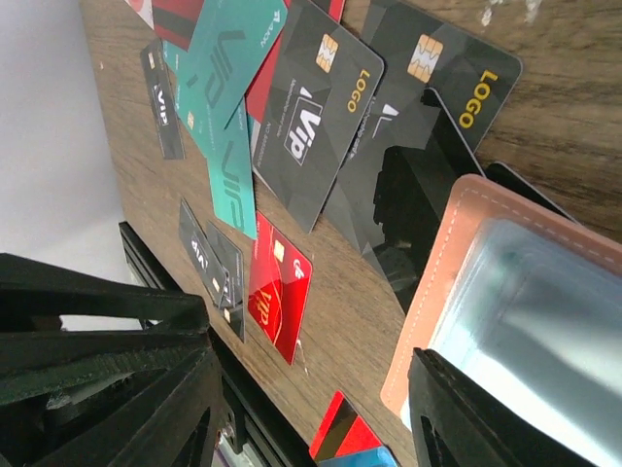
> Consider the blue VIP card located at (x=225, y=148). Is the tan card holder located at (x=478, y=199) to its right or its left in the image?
Right
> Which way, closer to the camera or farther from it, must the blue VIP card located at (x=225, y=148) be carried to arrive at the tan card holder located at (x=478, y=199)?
Closer
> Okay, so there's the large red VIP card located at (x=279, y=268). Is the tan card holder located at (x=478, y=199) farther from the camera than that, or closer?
Closer
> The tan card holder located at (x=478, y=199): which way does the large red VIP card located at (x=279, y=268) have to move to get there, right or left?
Right
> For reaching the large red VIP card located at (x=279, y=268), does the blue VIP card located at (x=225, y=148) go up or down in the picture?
Down
